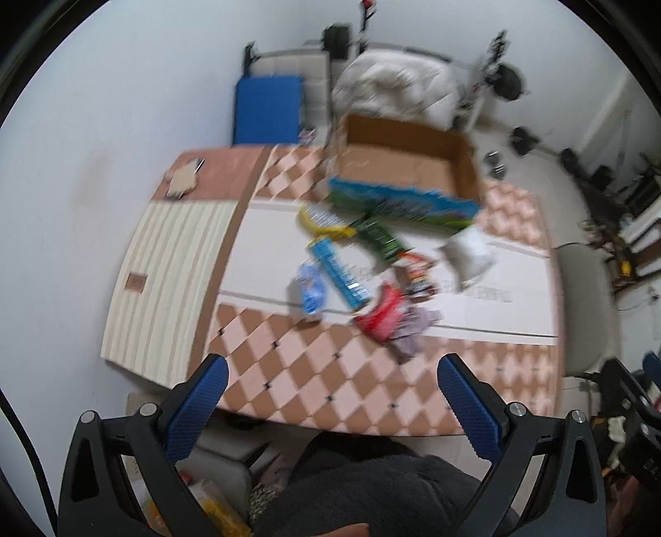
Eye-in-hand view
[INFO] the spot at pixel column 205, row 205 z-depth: 58.3cm.
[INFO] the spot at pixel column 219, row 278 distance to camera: 51.3cm.
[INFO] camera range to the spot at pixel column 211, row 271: 51.9cm.
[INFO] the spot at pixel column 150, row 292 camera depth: 50.2cm.
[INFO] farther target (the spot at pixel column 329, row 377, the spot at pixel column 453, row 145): The spot at pixel column 453, row 145.
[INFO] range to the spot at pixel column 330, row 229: 51.3cm.
